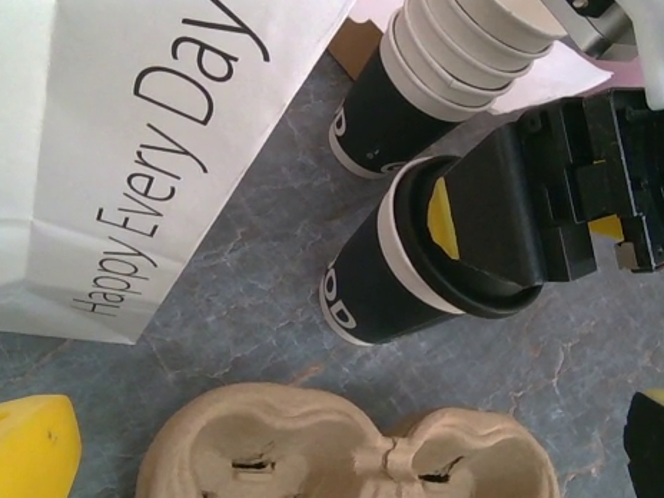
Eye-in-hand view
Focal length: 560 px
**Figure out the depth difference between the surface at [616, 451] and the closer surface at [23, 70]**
29.9 cm

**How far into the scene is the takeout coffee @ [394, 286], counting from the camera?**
28.2 cm

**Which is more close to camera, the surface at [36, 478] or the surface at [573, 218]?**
The surface at [36, 478]

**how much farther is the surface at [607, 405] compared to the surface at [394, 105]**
9.4 cm

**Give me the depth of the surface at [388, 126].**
37.2 cm

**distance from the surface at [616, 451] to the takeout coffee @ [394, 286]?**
27.4 cm

